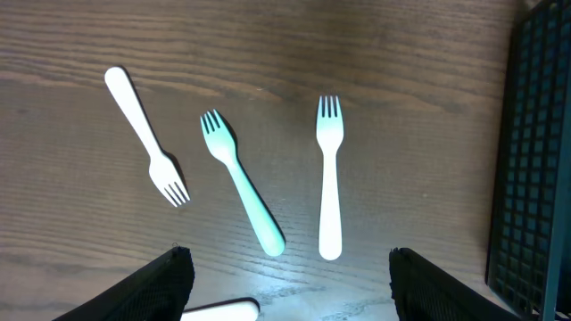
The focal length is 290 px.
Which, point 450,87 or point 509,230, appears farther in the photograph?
point 450,87

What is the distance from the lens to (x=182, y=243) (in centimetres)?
29.6

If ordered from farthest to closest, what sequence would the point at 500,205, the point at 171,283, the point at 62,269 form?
the point at 62,269 > the point at 500,205 > the point at 171,283

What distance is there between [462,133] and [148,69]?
0.324 meters

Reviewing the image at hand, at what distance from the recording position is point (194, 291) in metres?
0.294

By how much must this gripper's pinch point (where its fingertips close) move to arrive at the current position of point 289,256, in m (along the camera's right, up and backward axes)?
(0.002, -0.062, -0.194)

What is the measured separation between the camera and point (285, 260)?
0.289 metres

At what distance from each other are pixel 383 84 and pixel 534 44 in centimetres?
12.7

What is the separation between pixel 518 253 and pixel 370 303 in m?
0.135

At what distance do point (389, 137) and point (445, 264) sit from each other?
0.135 meters

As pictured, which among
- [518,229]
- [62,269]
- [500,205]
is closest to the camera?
[518,229]

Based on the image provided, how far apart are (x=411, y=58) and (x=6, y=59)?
0.428m

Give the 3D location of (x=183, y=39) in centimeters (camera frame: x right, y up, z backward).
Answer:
(-10.9, 12.6, -30.0)

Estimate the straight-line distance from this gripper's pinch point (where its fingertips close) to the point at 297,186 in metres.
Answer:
0.195

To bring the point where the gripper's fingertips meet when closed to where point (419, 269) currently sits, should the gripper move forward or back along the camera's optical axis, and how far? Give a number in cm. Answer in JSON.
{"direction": "back", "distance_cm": 1.9}

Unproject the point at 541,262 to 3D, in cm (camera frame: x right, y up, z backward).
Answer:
(18.6, -7.5, -21.1)

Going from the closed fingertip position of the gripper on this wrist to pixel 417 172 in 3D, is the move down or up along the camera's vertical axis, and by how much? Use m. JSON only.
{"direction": "up", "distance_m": 0.022}

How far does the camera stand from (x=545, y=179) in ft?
0.711

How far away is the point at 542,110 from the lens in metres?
0.229

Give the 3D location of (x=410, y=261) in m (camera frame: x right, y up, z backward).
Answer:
(0.035, -0.029, -0.082)

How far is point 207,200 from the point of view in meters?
0.295

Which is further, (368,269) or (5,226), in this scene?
(5,226)

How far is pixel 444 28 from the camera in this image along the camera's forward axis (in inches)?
11.17

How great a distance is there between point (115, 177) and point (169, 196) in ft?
0.209

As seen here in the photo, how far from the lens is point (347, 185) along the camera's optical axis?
0.942ft

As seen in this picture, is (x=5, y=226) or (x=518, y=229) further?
(x=5, y=226)

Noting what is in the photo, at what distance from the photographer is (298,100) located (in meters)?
0.291
